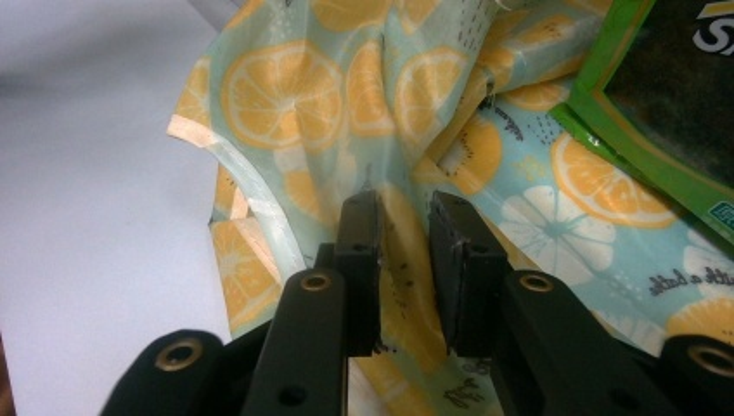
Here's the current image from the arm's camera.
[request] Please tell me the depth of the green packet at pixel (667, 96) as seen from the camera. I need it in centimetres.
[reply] The camera is 11.6 cm from the green packet at pixel (667, 96).
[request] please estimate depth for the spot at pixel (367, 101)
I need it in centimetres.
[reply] Looks like 11.3 cm.
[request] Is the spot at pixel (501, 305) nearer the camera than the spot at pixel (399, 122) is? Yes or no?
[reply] yes
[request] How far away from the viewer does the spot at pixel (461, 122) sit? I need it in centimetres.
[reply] Estimated at 14.3 cm.
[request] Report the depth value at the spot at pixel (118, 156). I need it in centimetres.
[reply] Approximately 19.7 cm.
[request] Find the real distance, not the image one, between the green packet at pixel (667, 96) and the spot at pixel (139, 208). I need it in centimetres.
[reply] It comes to 21.6 cm.
